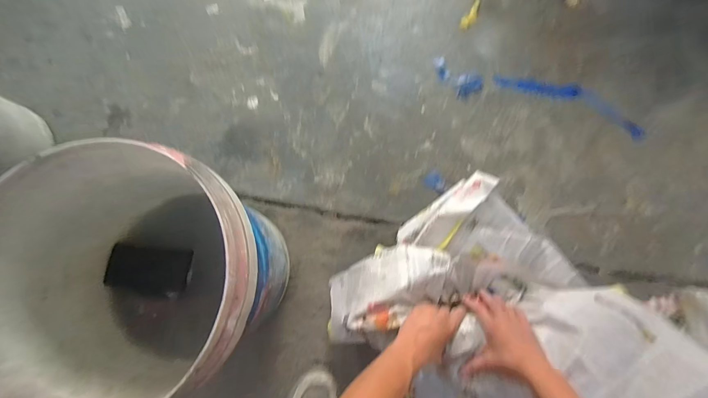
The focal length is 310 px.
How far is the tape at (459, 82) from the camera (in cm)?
76.1
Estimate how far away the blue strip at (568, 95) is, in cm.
75.3
